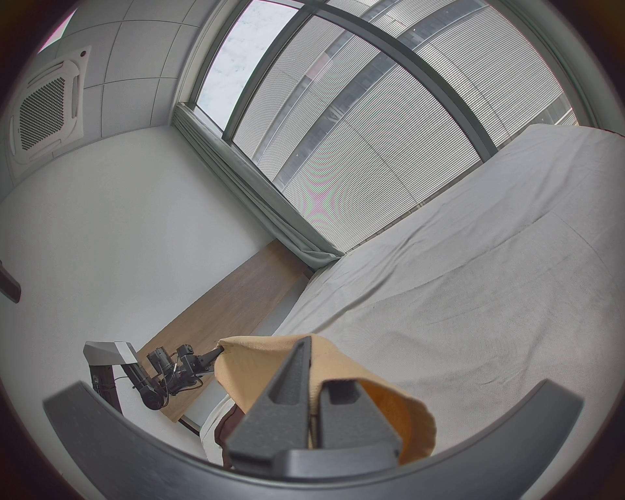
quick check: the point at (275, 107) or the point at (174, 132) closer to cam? point at (275, 107)
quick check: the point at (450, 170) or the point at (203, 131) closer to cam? point at (450, 170)
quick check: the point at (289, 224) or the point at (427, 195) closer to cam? point at (427, 195)
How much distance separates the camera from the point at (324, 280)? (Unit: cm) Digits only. 118.7
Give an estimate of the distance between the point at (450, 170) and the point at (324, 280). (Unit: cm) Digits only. 112.1
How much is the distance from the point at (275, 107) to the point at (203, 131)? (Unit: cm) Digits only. 77.4
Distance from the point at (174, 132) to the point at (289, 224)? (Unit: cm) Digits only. 187.6
